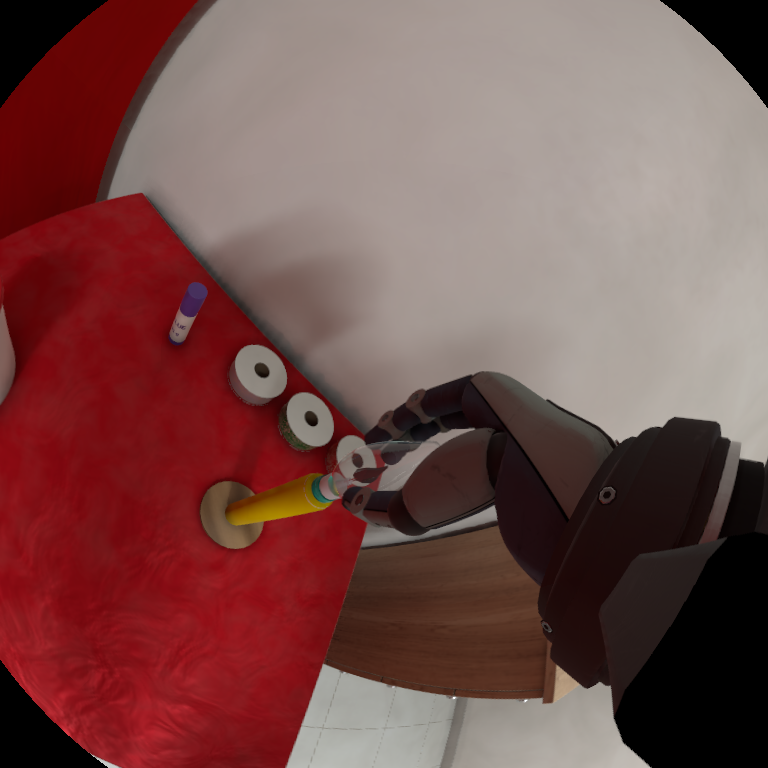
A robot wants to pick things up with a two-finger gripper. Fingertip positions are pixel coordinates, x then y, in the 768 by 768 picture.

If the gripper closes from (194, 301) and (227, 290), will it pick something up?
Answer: No

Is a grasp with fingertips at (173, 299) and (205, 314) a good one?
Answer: Yes

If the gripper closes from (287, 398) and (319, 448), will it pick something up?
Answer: Yes

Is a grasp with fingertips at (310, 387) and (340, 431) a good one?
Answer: No

